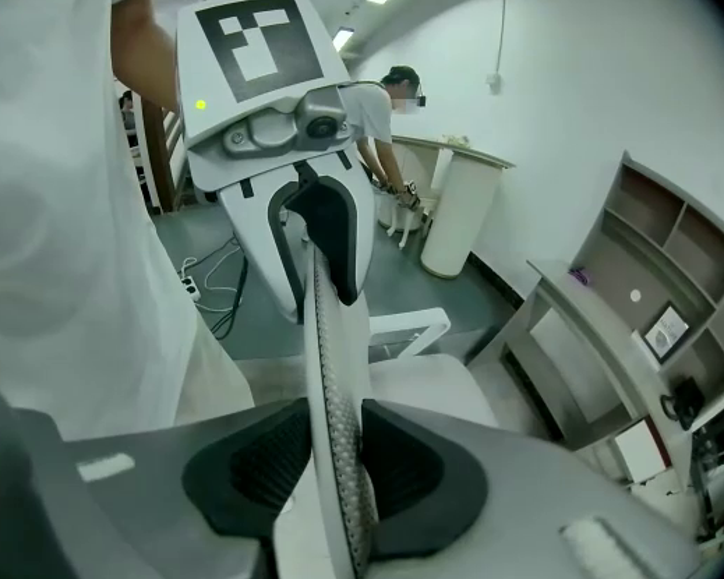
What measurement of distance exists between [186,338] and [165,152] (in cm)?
246.1

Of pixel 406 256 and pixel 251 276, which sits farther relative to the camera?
pixel 406 256

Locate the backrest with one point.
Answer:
(329,385)

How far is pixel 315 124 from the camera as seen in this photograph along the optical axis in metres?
0.10

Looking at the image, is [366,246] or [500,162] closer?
[366,246]

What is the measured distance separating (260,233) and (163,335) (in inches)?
8.15

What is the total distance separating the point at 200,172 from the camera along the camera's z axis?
0.301 ft

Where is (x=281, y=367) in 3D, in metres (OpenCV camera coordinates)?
(-0.318, 0.313, 0.767)

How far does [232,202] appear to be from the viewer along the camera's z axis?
4.10 inches

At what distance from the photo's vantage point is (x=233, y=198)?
10.4cm

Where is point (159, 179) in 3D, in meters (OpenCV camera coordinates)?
(-1.974, -1.143, 1.408)

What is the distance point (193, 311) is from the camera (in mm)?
248

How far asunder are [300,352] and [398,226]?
1.34 meters

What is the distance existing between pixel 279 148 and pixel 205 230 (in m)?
1.80

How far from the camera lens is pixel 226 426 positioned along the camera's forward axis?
6.1cm

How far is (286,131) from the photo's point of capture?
3.93 inches

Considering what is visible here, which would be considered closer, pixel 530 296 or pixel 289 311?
pixel 289 311

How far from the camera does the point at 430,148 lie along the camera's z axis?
4.599ft
